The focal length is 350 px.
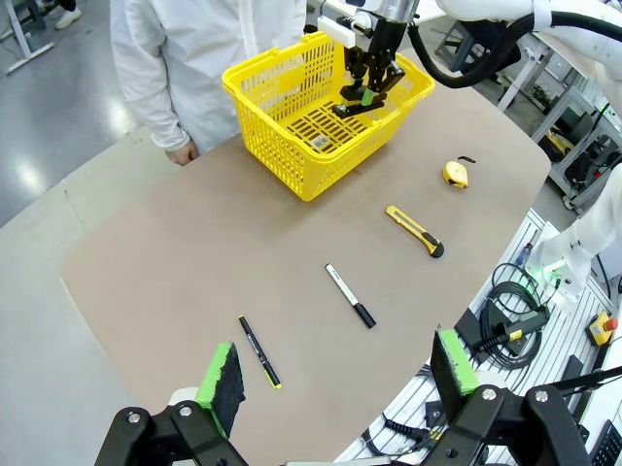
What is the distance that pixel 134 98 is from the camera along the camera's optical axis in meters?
0.704

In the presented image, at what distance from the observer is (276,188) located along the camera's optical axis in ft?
2.257

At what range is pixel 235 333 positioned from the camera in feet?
1.847

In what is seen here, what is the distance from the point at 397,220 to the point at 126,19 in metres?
0.690

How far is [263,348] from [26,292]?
1.543 metres

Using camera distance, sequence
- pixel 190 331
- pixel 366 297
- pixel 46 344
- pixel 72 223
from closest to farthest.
1. pixel 190 331
2. pixel 366 297
3. pixel 46 344
4. pixel 72 223

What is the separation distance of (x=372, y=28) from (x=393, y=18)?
36 millimetres

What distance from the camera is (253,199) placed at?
670 millimetres

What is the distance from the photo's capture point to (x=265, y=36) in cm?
68.5

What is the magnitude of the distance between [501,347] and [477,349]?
2.84 inches

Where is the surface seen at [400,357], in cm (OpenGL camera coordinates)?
(14.7, -19.0, -59.2)

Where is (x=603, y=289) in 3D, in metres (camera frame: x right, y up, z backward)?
(1.030, -0.141, -0.968)

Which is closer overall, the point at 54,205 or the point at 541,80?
the point at 54,205

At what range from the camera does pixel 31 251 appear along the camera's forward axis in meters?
1.390

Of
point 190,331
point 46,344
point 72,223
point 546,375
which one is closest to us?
point 190,331

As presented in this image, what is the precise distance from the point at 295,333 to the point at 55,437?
140.9cm

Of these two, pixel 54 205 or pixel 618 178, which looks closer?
pixel 618 178

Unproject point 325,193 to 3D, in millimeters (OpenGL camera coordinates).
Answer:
(14, 116, -702)

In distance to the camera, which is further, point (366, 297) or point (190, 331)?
point (366, 297)

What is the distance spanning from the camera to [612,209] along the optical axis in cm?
62.4

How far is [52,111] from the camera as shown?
5.833 ft

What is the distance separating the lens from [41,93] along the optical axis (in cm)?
182.2

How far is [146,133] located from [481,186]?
5.897 ft
